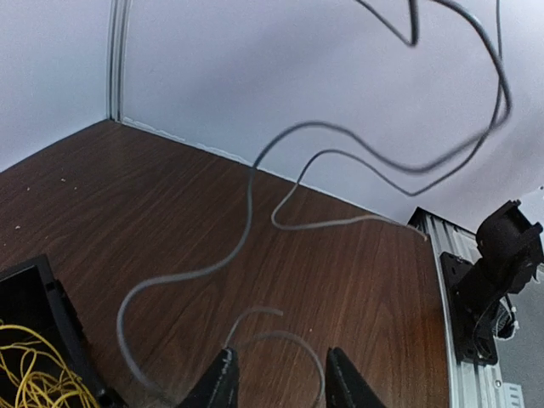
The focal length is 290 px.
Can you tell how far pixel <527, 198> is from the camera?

10.0 inches

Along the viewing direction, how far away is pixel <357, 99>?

17.3 inches

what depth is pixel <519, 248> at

9.2 inches

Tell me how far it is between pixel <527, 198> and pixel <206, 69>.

21.6 inches

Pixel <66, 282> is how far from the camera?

9.1 inches

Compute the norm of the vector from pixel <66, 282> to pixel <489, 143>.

25.1 inches

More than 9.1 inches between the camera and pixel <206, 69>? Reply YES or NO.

YES

